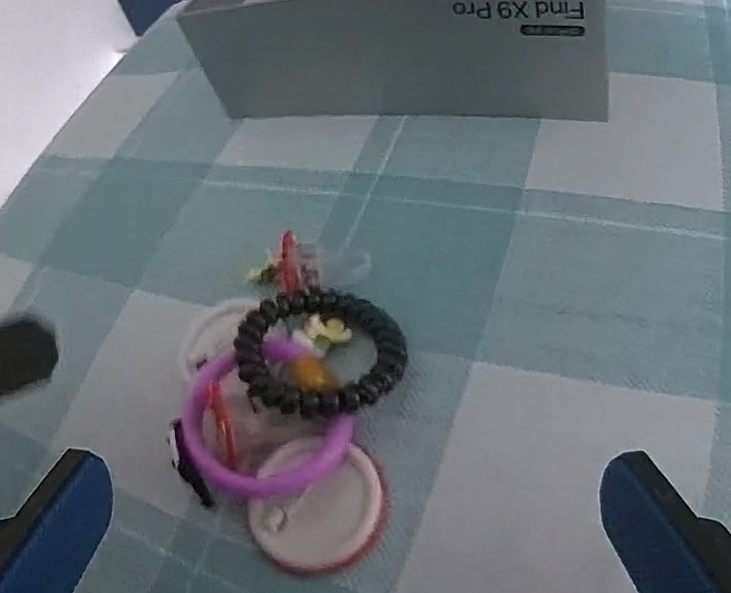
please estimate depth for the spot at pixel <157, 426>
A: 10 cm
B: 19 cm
B: 19 cm
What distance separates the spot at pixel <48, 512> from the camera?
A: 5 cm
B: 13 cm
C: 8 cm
C: 8 cm
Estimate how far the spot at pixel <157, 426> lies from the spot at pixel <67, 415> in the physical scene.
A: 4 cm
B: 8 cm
A: 4 cm
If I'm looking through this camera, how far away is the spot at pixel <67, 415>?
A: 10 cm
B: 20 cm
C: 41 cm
B: 20 cm
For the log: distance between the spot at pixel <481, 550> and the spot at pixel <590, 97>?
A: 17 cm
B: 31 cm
A: 17 cm
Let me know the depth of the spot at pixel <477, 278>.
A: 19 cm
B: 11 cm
A: 19 cm
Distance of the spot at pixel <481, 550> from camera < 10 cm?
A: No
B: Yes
A: No
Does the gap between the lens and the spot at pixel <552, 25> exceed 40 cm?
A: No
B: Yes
A: No
